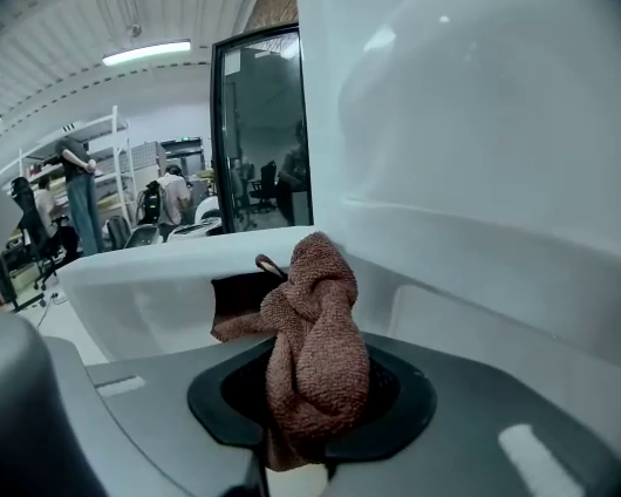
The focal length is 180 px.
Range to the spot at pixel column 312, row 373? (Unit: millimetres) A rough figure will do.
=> 67 mm.
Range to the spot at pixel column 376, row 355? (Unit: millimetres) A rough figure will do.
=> 70 mm.
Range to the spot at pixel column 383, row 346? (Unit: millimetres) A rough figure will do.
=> 75 mm.
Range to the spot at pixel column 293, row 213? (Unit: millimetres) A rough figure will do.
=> 615 mm.
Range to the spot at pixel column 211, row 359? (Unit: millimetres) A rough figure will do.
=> 62 mm.
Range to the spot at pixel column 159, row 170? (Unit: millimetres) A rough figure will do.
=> 2667 mm.
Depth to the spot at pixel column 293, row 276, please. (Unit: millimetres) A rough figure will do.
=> 97 mm.
